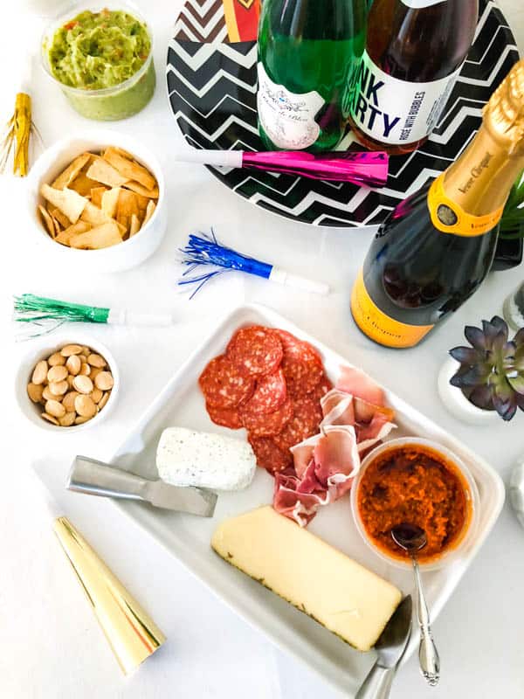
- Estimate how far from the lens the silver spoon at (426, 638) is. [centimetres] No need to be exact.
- 75 cm
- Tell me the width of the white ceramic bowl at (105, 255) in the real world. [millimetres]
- 133 mm
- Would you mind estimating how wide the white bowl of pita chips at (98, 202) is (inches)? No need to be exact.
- 5 in
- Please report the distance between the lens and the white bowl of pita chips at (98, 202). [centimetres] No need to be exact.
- 88 cm
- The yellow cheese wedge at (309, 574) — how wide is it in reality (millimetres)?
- 60 mm
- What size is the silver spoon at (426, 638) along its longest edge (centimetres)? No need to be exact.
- 13 cm
